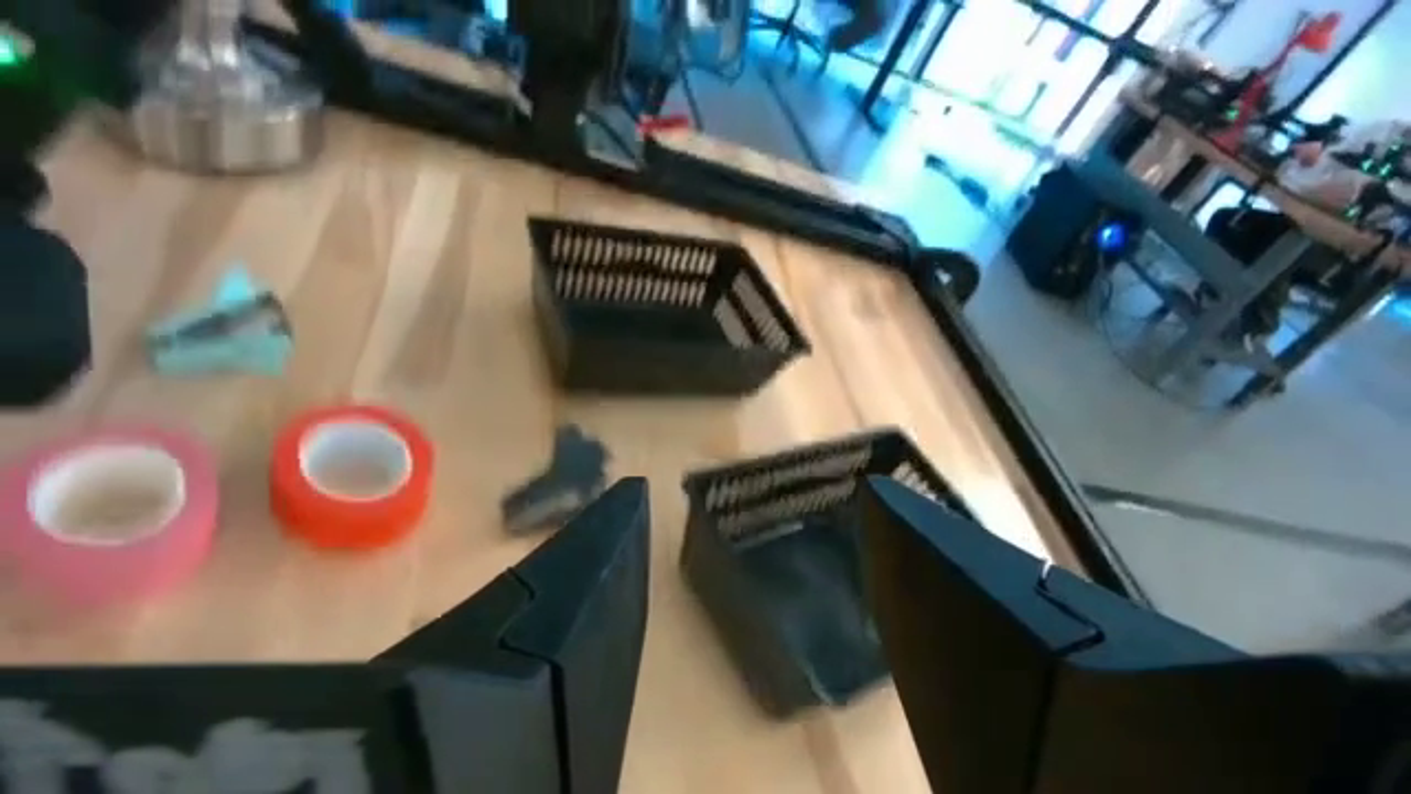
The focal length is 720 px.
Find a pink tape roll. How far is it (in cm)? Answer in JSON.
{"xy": [111, 497], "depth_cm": 26.7}
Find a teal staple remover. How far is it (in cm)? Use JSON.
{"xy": [228, 338], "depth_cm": 32.0}
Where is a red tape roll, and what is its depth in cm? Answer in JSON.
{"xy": [349, 470], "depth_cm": 31.2}
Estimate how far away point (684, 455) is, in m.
0.403
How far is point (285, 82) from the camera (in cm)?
46.2
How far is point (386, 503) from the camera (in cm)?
28.4
